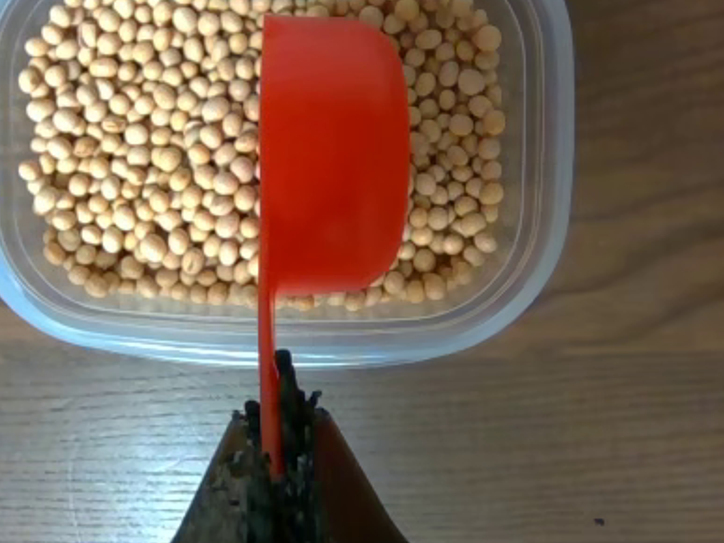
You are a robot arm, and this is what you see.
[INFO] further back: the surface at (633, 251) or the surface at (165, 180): The surface at (633, 251)
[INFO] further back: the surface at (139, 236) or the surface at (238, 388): The surface at (238, 388)
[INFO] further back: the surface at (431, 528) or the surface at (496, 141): The surface at (431, 528)
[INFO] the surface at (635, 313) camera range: 24 centimeters
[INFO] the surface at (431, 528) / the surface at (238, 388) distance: 9 centimeters
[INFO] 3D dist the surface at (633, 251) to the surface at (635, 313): 2 centimeters
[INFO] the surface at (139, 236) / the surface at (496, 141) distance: 11 centimeters
